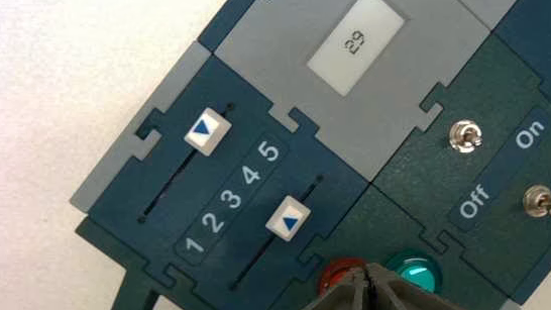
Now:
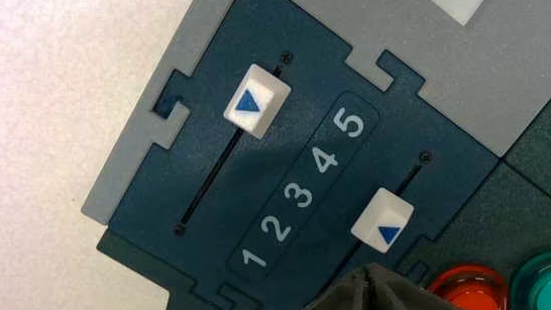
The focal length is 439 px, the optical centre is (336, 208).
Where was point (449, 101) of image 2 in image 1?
[335, 142]
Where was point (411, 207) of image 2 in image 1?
[308, 211]
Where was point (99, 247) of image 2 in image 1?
[76, 231]
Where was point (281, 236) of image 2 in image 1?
[216, 229]
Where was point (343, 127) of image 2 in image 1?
[264, 154]
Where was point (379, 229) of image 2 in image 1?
[284, 220]
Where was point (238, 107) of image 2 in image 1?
[195, 130]
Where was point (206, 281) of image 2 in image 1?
[156, 261]
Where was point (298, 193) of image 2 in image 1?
[230, 197]
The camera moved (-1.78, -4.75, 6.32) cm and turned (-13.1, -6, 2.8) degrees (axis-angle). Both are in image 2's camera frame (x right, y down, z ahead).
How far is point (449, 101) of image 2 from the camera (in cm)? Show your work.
Match in image 1: (335, 142)
Lens distortion: small
Corrected for the turn = (335, 142) rotated by (13.1, 6, -2.8) degrees = (377, 32)
Parallax in x = 377 - 449 = -72 px
Pixels from centre = 377 - 336 = 41 px
Depth = (focal length * move right - pixels from centre * move ahead) / parallax = (439 * (-1.78) - 41 * 6.32) / (-72) = (-781.42 - 259.12) / (-72) = -1040.54 / (-72) = 14.5 cm
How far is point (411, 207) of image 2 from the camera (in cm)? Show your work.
Match in image 1: (308, 211)
Lens distortion: small
Corrected for the turn = (308, 211) rotated by (13.1, 6, -2.8) degrees = (352, 109)
Parallax in y = 109 - 207 = -98 px
Pixels from centre = 109 - 208 = -99 px
Depth = (focal length * move down - pixels from centre * move ahead) / parallax = (439 * (-4.75) - (-99) * 6.32) / (-98) = (-2085.25 - (-625.68)) / (-98) = -1459.57 / (-98) = 14.9 cm
